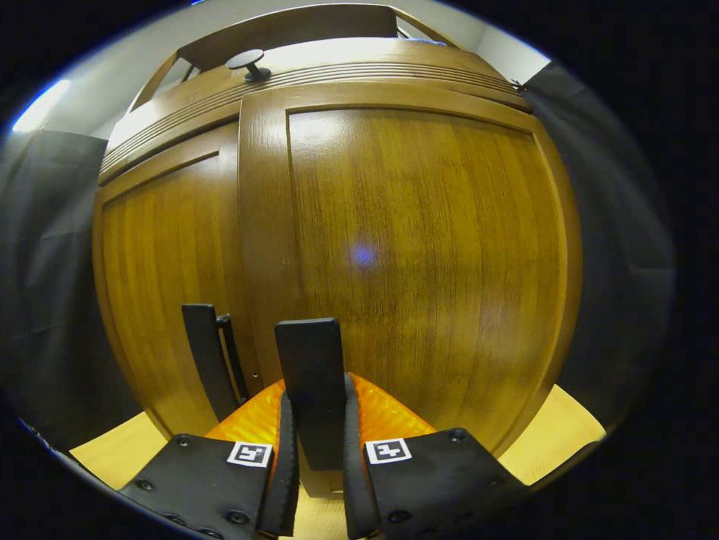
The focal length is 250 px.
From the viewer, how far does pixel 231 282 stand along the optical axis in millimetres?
133

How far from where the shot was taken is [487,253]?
135mm

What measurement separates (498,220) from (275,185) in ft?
0.45

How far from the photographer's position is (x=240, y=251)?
5.16 inches

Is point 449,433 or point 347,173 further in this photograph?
point 347,173

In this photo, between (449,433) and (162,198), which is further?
(162,198)

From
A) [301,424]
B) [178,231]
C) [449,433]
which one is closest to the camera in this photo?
[449,433]

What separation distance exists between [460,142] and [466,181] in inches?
1.26

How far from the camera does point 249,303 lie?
4.99 inches

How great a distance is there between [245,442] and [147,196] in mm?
211

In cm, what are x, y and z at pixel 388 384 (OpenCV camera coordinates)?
(2.3, 8.6, 14.4)

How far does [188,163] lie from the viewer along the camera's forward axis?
12.7 cm

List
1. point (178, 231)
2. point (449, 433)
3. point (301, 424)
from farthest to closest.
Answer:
point (178, 231) > point (301, 424) > point (449, 433)

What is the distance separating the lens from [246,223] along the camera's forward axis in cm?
12.1

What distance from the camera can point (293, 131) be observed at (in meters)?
0.12

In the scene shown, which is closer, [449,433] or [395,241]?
[449,433]

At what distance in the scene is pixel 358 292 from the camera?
135 millimetres

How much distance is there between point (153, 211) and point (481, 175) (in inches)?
9.53

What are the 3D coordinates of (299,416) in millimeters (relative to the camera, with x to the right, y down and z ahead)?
(-26, 84, 97)

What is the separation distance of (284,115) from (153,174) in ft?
0.40

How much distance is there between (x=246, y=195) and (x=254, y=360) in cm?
11.8

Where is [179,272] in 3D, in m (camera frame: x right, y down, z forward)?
(-0.131, 0.001, 0.140)

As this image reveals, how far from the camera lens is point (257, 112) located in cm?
11.5
